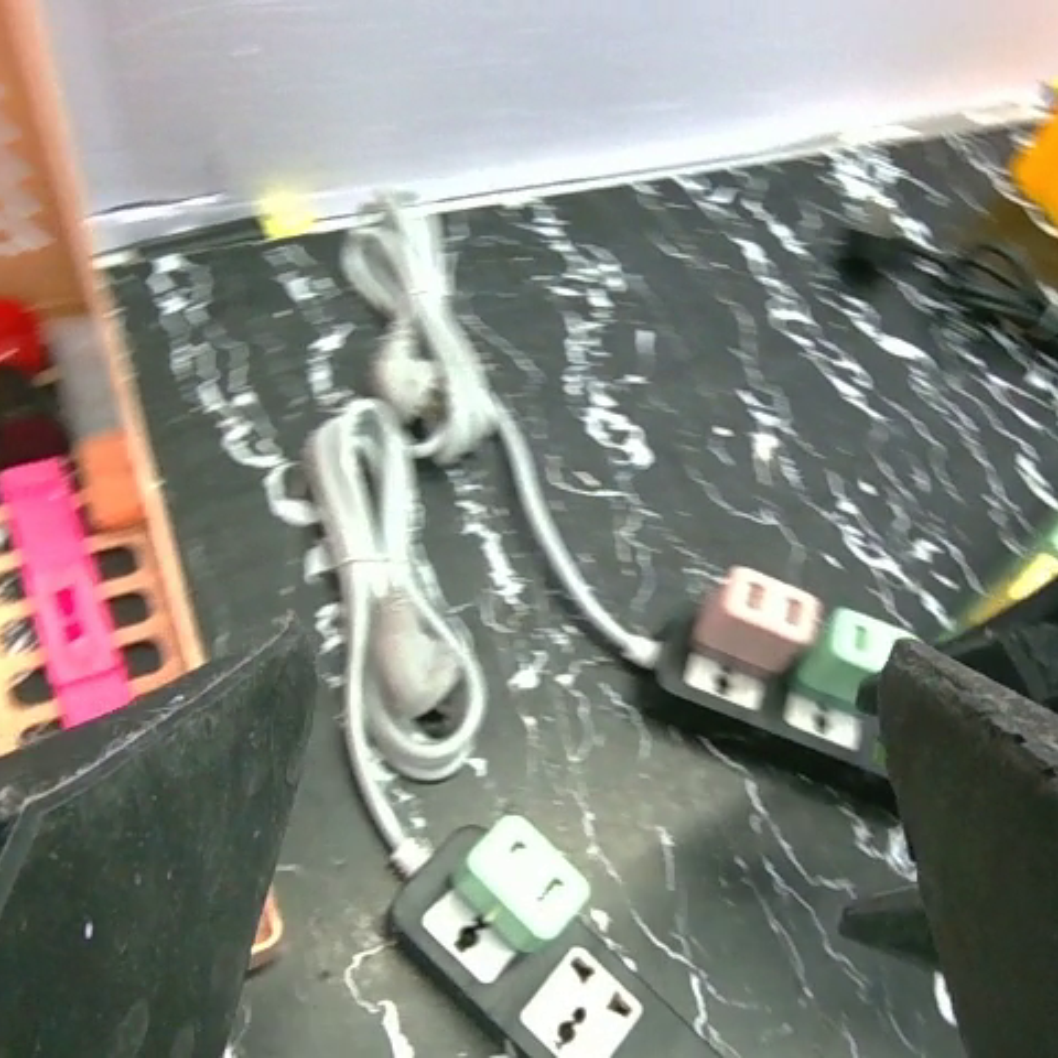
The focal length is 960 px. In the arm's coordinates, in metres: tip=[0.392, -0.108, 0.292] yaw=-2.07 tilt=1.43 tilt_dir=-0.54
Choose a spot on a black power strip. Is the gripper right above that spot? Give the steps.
Black power strip: pixel (565, 1001)
Where the gripper would land: (421, 917)
Offset right in the image ≈ 0.055 m
Offset up in the image ≈ -0.027 m
Image right, in the arm's axes = (cos(yaw), sin(yaw)) = (cos(-2.07), sin(-2.07)) = (-0.479, -0.878)
Image up, in the arm's axes = (-sin(yaw), cos(yaw)) = (0.878, -0.479)
Move = offset right * image right + offset up * image up = 0.055 * (-0.479, -0.878) + (-0.027) * (0.878, -0.479) = (-0.050, -0.035) m
Target = tip + move = (0.392, -0.108) + (-0.050, -0.035) = (0.342, -0.143) m
Length of the move = sqrt((-0.050)^2 + (-0.035)^2) = 0.061 m
Lined up (within 0.02 m)? 0.061 >= 0.02, so no
